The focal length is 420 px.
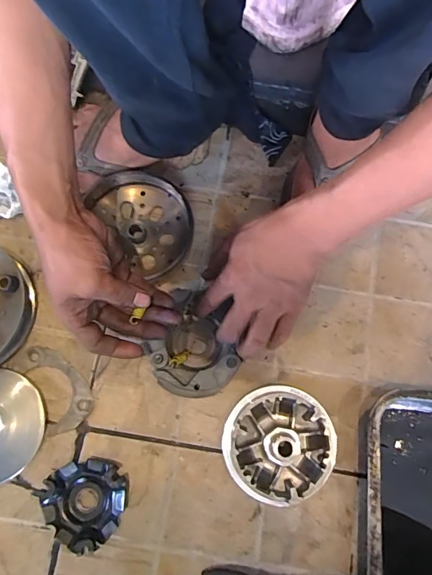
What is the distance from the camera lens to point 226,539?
43.7 centimetres

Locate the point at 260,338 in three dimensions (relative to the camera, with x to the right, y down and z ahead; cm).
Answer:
(4.4, 5.0, 40.6)

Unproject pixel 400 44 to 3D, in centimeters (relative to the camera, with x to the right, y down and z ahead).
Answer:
(10.6, -13.9, 24.1)

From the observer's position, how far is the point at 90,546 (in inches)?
16.41

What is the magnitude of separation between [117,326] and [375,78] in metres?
0.303

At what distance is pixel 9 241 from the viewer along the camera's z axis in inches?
20.04

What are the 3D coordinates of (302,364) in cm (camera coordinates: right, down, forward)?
(10.0, 8.9, 48.3)

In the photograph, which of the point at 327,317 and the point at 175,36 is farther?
the point at 327,317

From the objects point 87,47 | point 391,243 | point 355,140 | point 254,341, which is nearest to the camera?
point 87,47

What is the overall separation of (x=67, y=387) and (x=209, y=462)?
0.586 feet

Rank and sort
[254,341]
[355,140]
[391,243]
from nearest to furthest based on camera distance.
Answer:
[254,341] < [355,140] < [391,243]

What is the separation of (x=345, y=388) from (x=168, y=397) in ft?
0.664

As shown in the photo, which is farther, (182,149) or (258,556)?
(182,149)

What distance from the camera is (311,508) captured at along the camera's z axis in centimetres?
44.7

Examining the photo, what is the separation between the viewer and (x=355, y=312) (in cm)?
49.6

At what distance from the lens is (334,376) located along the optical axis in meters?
0.477

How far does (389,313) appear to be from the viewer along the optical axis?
0.497 meters

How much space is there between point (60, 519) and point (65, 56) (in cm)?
43.6

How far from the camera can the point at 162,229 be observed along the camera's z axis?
0.511 m

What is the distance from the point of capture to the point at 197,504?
442 mm

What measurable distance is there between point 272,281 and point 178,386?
0.153 m

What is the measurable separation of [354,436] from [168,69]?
1.347 ft

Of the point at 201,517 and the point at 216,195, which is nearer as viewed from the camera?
the point at 201,517
